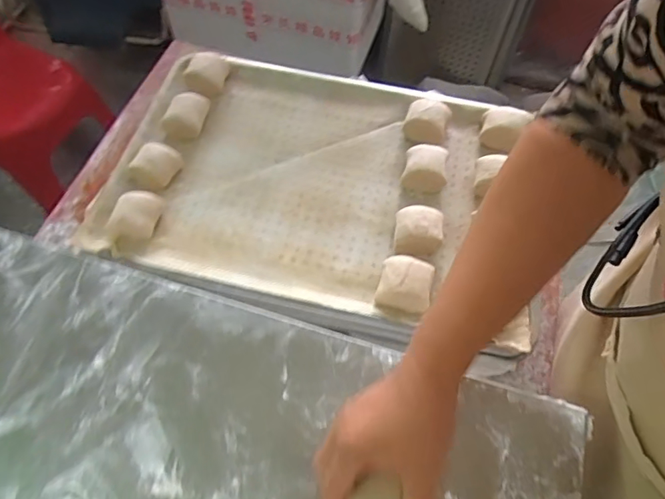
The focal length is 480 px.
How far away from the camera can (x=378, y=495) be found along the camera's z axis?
0.352 metres

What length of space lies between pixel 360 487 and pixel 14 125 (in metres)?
1.411

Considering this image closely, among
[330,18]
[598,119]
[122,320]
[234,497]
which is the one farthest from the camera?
[330,18]

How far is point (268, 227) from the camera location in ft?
2.135

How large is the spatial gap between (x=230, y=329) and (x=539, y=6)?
4.645ft

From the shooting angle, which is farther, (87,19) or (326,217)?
(87,19)

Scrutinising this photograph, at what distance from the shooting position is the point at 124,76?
1694mm

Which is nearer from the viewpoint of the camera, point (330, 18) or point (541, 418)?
point (541, 418)

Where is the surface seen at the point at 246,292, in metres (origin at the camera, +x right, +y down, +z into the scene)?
(-0.105, 0.053, 0.586)

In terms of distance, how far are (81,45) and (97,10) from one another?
13.0 centimetres

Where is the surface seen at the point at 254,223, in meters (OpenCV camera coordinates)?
(-0.106, -0.036, 0.653)

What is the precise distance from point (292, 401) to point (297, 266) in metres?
0.197

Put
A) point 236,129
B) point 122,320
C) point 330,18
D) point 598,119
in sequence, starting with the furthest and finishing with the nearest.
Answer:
1. point 330,18
2. point 236,129
3. point 122,320
4. point 598,119

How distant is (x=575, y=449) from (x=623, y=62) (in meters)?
0.355

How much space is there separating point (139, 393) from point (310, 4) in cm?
106.0

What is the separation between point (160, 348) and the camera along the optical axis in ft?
1.630

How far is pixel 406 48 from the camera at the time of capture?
1.469 metres

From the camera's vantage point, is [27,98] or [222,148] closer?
[222,148]

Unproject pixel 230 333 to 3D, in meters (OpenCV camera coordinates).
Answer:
(-0.108, 0.089, 0.504)

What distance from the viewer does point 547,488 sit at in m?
0.440

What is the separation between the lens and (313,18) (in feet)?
4.074

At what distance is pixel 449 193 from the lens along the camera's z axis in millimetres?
679

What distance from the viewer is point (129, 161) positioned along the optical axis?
0.661 m
